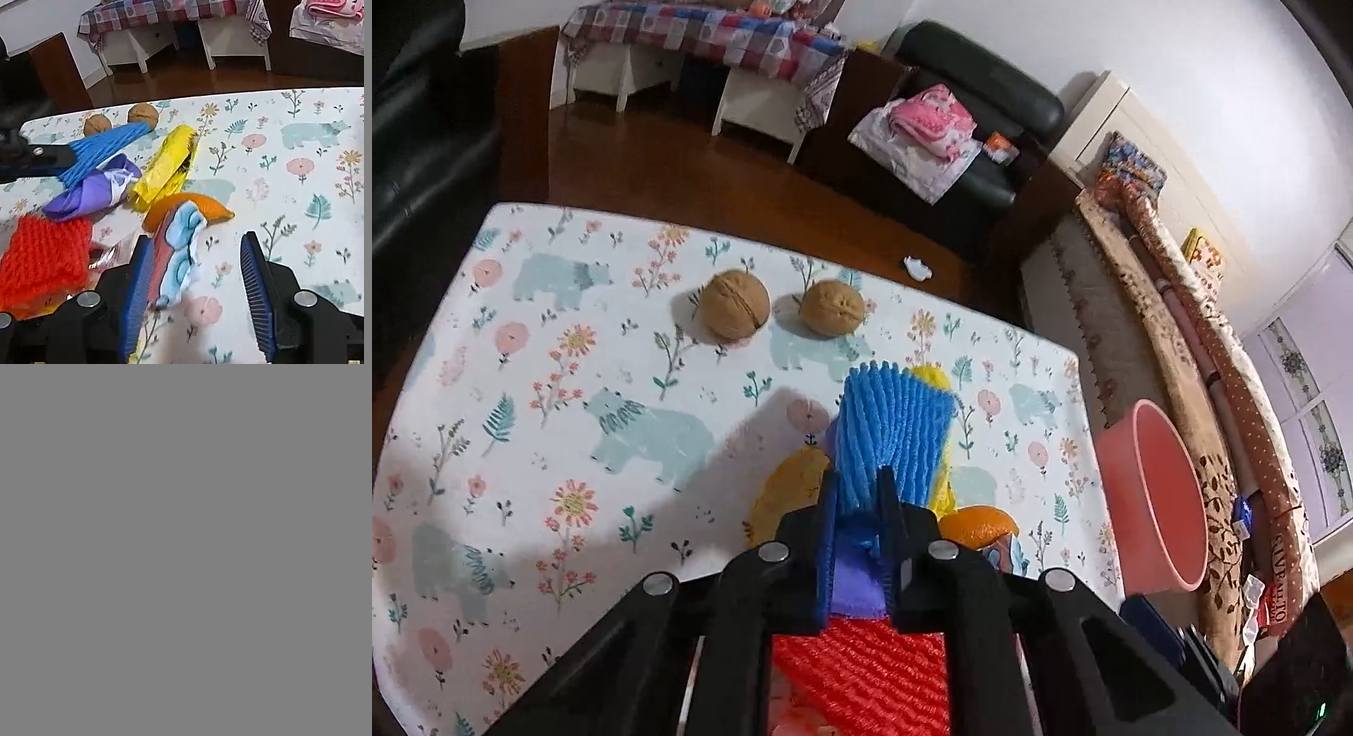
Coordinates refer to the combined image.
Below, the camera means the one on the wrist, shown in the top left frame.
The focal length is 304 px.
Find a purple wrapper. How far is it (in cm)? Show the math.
Location: (97, 192)
Edge pixels: (82, 179), (104, 210)
Size in the image = sqrt((104 - 82)^2 + (210 - 179)^2) = 38 px
Physical size ≈ 3.0 cm
Depth = focal length * physical size / size in the image = 304 * 3.0 / 38 = 24.0 cm
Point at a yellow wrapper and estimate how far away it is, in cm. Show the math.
Location: (166, 170)
Edge pixels: (150, 159), (184, 183)
Size in the image = sqrt((184 - 150)^2 + (183 - 159)^2) = 42 px
Physical size ≈ 3.5 cm
Depth = focal length * physical size / size in the image = 304 * 3.5 / 42 = 25.3 cm
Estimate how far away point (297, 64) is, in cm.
135.5
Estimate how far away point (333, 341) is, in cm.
5.9
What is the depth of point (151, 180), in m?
0.243
